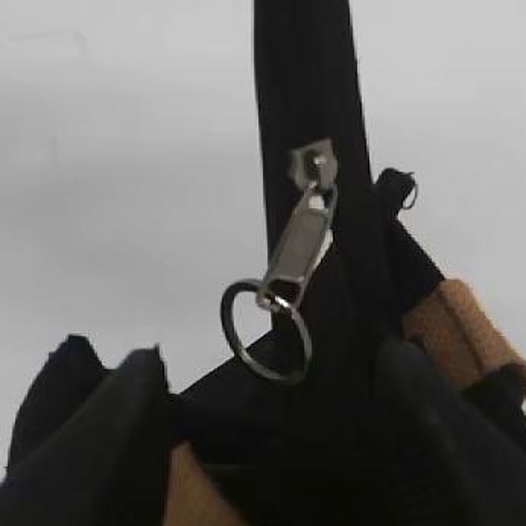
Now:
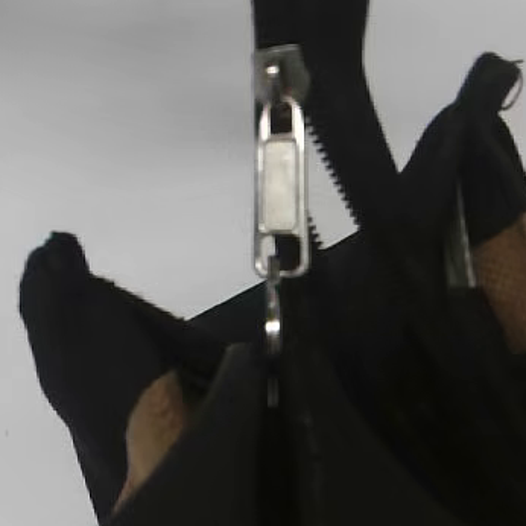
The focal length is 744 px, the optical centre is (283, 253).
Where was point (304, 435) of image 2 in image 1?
on the gripper
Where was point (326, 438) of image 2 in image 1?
on the gripper
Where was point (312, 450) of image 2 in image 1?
on the gripper
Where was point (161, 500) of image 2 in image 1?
on the gripper
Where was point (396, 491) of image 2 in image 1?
on the gripper
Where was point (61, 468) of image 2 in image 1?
out of view
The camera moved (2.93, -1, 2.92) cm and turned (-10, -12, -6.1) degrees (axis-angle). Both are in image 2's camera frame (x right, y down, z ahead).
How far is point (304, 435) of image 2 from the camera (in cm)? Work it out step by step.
Match in image 1: it moves with the camera, so can't triangulate
Estimated depth: about 9.0 cm
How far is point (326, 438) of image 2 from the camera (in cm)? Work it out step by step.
Match in image 1: it moves with the camera, so can't triangulate
Estimated depth: about 8.9 cm
